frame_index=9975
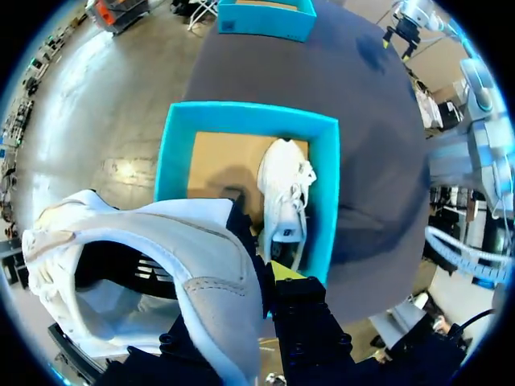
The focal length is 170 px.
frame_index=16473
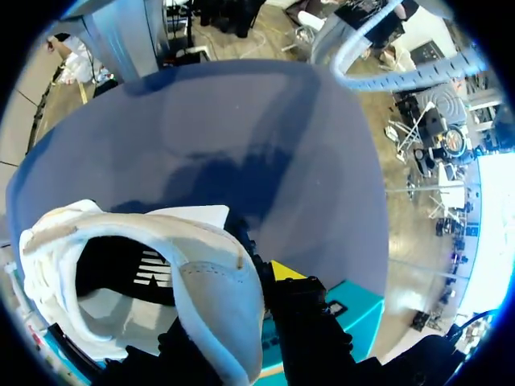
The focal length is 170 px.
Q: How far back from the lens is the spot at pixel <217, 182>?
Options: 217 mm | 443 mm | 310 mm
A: 310 mm
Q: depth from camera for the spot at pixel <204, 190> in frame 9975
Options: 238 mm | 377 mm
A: 377 mm
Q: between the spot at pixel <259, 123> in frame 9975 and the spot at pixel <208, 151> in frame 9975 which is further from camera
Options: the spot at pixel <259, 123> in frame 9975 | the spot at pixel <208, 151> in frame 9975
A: the spot at pixel <208, 151> in frame 9975
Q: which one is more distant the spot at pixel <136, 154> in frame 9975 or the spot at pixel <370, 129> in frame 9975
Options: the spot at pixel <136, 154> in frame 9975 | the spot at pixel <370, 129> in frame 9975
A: the spot at pixel <136, 154> in frame 9975
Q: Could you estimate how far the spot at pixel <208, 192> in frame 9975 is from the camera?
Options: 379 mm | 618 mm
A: 379 mm
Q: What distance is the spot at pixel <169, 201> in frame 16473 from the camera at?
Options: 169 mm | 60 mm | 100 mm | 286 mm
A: 286 mm
